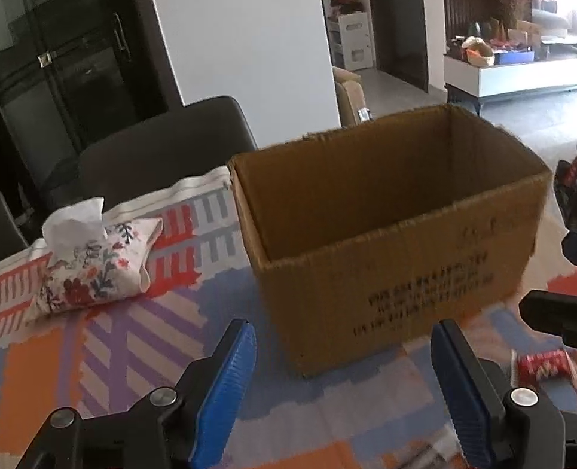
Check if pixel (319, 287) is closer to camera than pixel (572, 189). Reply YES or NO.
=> YES
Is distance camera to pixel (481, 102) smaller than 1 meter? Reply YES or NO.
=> NO
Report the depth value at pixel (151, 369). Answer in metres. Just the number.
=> 0.356
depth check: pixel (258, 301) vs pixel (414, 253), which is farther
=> pixel (258, 301)
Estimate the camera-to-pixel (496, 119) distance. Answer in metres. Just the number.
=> 2.069
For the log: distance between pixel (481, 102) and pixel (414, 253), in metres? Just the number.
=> 2.295
